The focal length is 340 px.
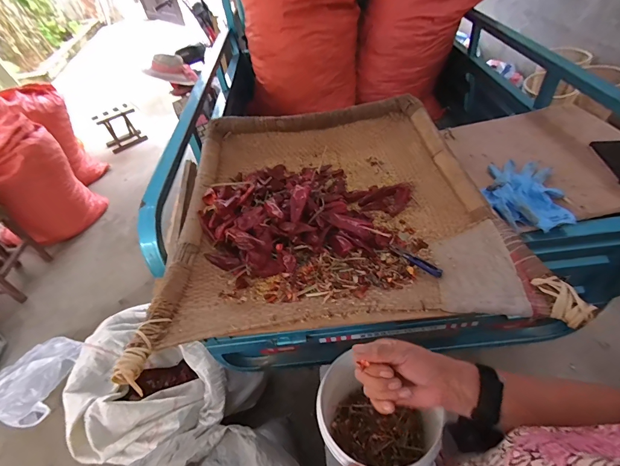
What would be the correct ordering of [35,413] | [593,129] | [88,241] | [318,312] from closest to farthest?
[318,312], [593,129], [35,413], [88,241]

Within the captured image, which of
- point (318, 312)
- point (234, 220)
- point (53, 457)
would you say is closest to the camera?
point (318, 312)

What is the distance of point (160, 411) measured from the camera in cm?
113.6

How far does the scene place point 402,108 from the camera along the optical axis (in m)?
0.920

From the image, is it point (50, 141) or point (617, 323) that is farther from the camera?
point (50, 141)

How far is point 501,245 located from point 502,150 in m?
0.461

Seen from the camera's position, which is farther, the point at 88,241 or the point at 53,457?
the point at 88,241

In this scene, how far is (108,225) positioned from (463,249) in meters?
2.307

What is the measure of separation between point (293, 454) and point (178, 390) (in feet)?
1.508

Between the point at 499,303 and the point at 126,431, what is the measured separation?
118.1cm

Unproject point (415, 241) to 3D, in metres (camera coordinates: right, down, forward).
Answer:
(0.215, 0.018, 0.686)

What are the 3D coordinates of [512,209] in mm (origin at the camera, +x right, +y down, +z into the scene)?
(436, -51, 724)

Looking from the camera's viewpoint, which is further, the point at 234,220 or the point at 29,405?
the point at 29,405

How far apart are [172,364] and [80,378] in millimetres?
299

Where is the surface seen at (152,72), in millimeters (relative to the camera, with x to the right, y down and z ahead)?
(-1008, -1027, 2150)

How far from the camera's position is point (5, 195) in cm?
180.9

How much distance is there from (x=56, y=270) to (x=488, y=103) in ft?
8.175

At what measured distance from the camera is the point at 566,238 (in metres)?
0.724

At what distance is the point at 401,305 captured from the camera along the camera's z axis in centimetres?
55.4

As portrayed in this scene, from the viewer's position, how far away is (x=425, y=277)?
2.006ft

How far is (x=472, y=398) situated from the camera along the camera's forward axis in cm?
38.6

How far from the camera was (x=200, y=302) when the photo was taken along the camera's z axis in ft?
1.962

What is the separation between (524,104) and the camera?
1.196 metres
